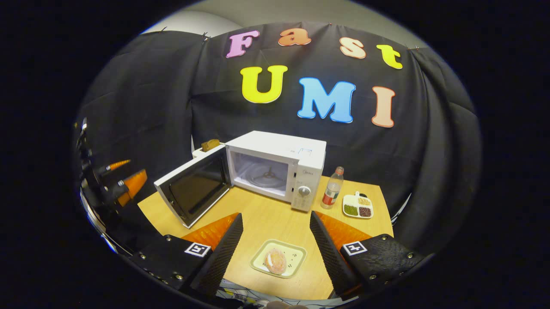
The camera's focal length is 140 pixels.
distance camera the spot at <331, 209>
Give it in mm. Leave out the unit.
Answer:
545
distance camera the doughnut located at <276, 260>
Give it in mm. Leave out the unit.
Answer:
306
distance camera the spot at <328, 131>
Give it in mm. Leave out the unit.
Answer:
788
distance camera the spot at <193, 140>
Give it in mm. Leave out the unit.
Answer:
963
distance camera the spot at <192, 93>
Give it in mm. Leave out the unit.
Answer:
837
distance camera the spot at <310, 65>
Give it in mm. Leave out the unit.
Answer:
657
